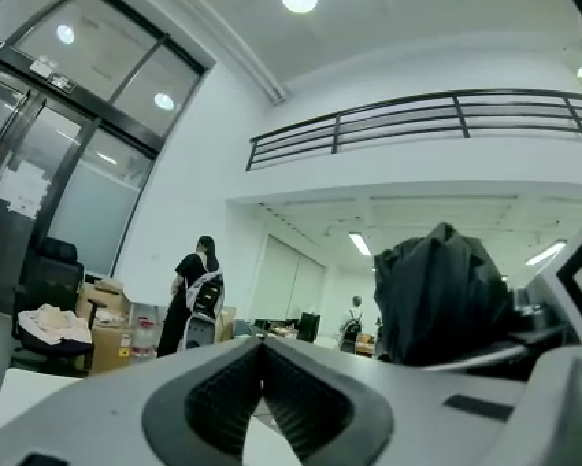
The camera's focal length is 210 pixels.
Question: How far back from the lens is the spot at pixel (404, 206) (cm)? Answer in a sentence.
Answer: Measured from the camera, the spot at pixel (404, 206) is 265.3 centimetres away.

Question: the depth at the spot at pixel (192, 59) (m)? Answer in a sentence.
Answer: The camera sees the spot at pixel (192, 59) at a depth of 2.709 metres.

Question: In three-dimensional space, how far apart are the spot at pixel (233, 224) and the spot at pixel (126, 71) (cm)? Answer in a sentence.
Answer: The straight-line distance between the spot at pixel (233, 224) and the spot at pixel (126, 71) is 284.4 centimetres.

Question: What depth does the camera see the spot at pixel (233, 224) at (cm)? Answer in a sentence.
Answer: The estimated depth of the spot at pixel (233, 224) from the camera is 329.1 centimetres.

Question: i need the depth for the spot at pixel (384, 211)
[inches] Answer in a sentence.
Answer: From the lens, the spot at pixel (384, 211) is about 115.6 inches away.

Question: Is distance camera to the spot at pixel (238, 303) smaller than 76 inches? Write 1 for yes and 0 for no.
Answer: 0

